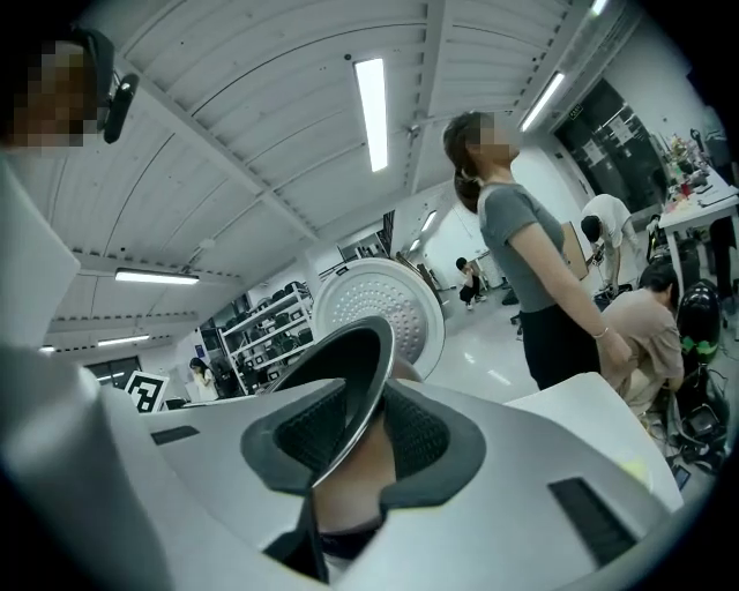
Input: What's the camera-distance offset of the point at <409, 174> beyond the point at <388, 303>? (Unit: m) Leave out the unit.
Output: 2.31
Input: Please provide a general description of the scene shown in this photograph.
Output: The photograph is a wide-angle view of a bright indoor workspace, with a gripper in the foreground and a dark, rounded object with a shiny rim between its jaws. A round white object with a dimpled surface is visible just beyond it. Several people are standing, bending or crouching around the room, amid assorted equipment.
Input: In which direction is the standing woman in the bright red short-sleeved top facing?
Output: Her top is grey, not red; she faces right.
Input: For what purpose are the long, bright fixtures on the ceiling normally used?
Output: They are normally used to illuminate a room.
Input: Tell me which of the point at <453, 354> and the point at <383, 141> is more distant from the lens.
Output: point at <453, 354>
